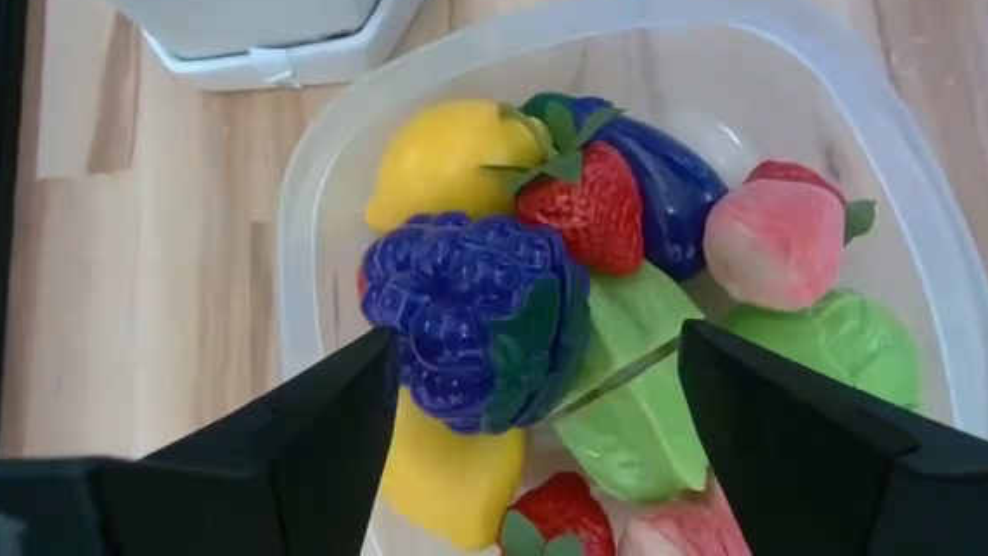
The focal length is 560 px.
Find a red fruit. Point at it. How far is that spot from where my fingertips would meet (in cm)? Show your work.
Where the fingertips would meet: pixel (536, 348), depth ≈ 11.0 cm
Red fruit: pixel (558, 506), depth ≈ 14.2 cm
Forward = object depth − fingertip depth = 14.2 − 11.0 = 3.2 cm
Right of the fingertips ≈ 0.9 cm
Down from the fingertips ≈ 4.6 cm
Straight-line distance = √(forward² + right² + down²) = √(3.2² + 0.9² + 4.6²) = 5.7 cm
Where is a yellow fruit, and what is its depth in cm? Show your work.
Location: (462, 134)
Edges: (379, 171), (539, 148)
Size in the image = √((539 − 379)² + (171 − 148)²) = 162 px
Actual size ≈ 4.6 cm
Distance = focal length × actual size / size in the image = 560 × 4.6 / 162 = 15.9 cm
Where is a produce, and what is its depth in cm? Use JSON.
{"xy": [476, 284], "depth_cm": 11.0}
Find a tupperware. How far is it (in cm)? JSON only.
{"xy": [727, 63], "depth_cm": 19.6}
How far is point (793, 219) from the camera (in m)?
0.128
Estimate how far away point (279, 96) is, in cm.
21.1
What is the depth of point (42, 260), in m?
0.210
